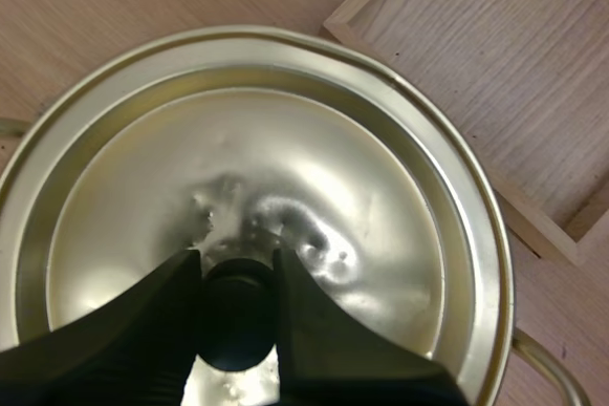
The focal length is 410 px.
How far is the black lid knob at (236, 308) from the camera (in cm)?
11.6
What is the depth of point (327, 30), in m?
0.187
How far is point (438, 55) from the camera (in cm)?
20.2
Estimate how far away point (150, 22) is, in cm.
20.8
